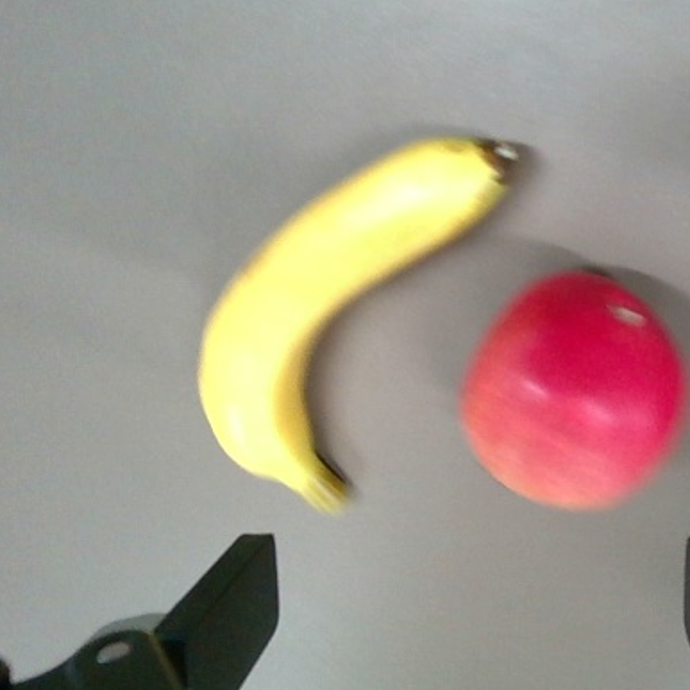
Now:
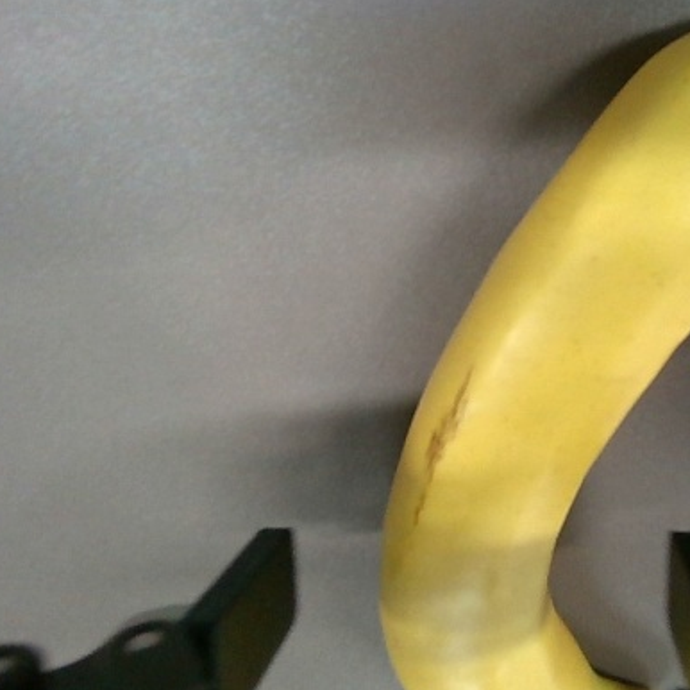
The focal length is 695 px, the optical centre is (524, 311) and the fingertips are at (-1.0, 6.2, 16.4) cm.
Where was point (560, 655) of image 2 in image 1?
[287, 418]
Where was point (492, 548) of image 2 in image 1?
[259, 336]
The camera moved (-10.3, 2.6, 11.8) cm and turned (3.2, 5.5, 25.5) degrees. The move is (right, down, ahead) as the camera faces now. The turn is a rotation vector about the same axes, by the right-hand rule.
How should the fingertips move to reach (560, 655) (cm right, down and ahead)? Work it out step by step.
In image 1: (287, 418)
Lens distortion: small
Corrected for the turn = (287, 418) rotated by (-3.2, -5.5, -25.5) degrees = (291, 573)
Parallax in x = 291 - 560 = -269 px
Pixels from centre = 291 - 524 = -233 px
Depth = (focal length * move right - pixels from centre * move ahead) / parallax = (695 * (-10.3) - (-233) * 11.8) / (-269) = (-7158.5 - (-2749.4)) / (-269) = -4409.1 / (-269) = 16.4 cm
Right of the camera = (x - centre x) * depth / focal length = (560 - 524) * 16.4 / 695 = 0.8 cm
Down from the camera = (y - centre y) * depth / focal length = (655 - 311) * 16.4 / 695 = 8.1 cm
From the fingertips = (right, down, depth) - fingertips = (0.8, 8.1, 16.4) - (-1.0, 6.2, 16.4) = (1.8, 1.9, 0.0) cm
Between the fingers? no
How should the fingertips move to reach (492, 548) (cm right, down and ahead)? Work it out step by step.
In image 1: (259, 336)
Lens distortion: small
Corrected for the turn = (259, 336) rotated by (-3.2, -5.5, -25.5) degrees = (227, 508)
Parallax in x = 227 - 492 = -265 px
Pixels from centre = 227 - 524 = -297 px
Depth = (focal length * move right - pixels from centre * move ahead) / parallax = (695 * (-10.3) - (-297) * 11.8) / (-265) = (-7158.5 - (-3504.6)) / (-265) = -3653.9 / (-265) = 13.8 cm
Right of the camera = (x - centre x) * depth / focal length = (492 - 524) * 13.8 / 695 = -0.6 cm
Down from the camera = (y - centre y) * depth / focal length = (548 - 311) * 13.8 / 695 = 4.7 cm
From the fingertips = (right, down, depth) - fingertips = (-0.6, 4.7, 13.8) - (-1.0, 6.2, 16.4) = (0.4, -1.5, -2.6) cm
Between the fingers? maybe
